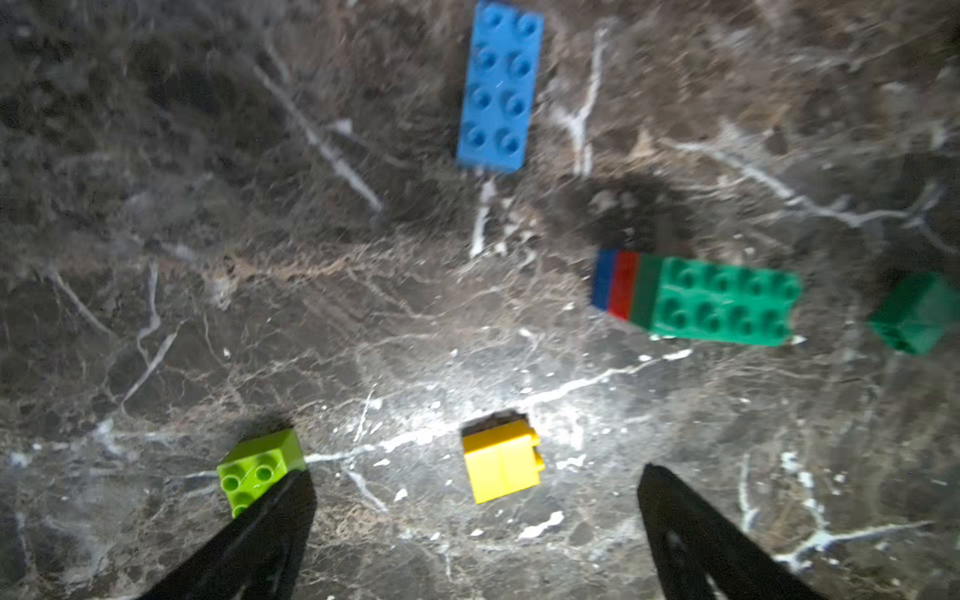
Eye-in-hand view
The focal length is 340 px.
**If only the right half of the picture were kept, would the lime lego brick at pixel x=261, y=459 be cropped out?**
yes

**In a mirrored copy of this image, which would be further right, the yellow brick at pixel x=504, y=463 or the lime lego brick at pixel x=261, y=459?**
the lime lego brick

